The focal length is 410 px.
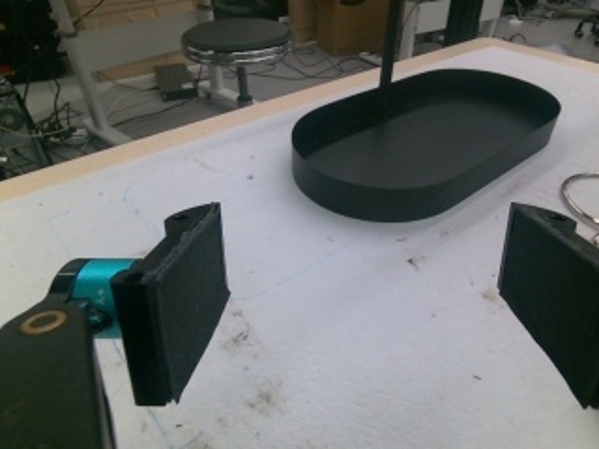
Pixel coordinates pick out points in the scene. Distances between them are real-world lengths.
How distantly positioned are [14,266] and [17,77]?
2452mm

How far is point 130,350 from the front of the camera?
0.07 m

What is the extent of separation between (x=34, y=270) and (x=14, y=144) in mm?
1375

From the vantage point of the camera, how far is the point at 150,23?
163.4 cm

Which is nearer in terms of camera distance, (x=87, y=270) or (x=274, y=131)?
(x=87, y=270)

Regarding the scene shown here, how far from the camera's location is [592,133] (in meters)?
0.39

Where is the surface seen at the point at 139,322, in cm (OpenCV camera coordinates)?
(-2.8, 1.7, 7.3)

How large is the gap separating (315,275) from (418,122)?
0.794 feet

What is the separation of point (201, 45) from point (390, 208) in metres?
0.96

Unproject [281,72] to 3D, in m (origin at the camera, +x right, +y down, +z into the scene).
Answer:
(-0.099, -0.885, 2.367)

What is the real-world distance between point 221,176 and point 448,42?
1.30 m

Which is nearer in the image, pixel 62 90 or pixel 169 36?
pixel 169 36

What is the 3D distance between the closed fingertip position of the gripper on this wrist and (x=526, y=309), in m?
0.04

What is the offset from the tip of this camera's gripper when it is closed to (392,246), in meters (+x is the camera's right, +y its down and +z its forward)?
(0.046, 0.007, 0.164)

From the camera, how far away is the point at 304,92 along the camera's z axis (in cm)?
51.1

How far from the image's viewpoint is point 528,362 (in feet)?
0.67

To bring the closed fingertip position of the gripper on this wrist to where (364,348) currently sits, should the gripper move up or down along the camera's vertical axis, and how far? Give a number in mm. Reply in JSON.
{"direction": "down", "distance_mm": 59}

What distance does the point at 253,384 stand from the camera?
0.664 ft

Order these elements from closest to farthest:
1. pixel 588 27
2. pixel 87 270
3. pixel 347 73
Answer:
pixel 87 270 < pixel 347 73 < pixel 588 27

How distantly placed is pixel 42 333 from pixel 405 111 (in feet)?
1.41

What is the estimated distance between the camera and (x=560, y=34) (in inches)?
110.31

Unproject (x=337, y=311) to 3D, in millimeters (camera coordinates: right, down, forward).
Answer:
(23, 51, 235)

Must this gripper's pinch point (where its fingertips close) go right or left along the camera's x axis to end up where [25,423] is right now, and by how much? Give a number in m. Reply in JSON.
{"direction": "left", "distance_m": 0.049}

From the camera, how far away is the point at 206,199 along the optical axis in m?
0.33

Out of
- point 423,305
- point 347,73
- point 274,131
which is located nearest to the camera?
point 423,305

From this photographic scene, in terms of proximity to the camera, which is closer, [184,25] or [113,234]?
[113,234]

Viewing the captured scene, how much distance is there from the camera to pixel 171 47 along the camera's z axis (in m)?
1.73
